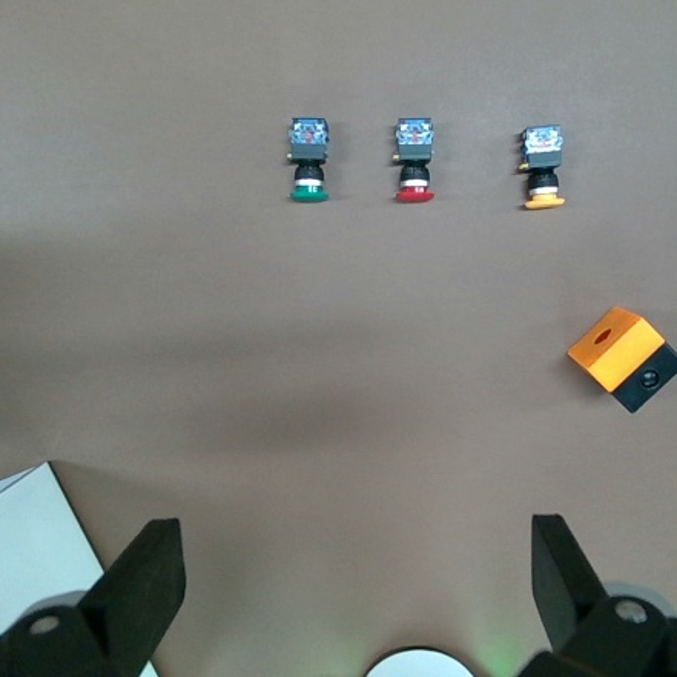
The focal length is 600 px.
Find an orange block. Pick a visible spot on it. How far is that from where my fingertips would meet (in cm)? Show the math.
Where the fingertips would meet: at (357, 527), depth ≈ 16.4 cm
Orange block: at (619, 343), depth ≈ 55.8 cm
Ahead = object depth - fingertip depth = 55.8 - 16.4 = 39.4 cm
Right of the fingertips ≈ 22.0 cm
Down from the fingertips ≈ -2.9 cm
Distance = sqrt(ahead^2 + right^2 + down^2) = sqrt(39.4^2 + 22.0^2 + (-2.9)^2) = 45.2 cm
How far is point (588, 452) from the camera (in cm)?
65.4
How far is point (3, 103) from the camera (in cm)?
60.1
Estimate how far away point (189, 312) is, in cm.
63.3
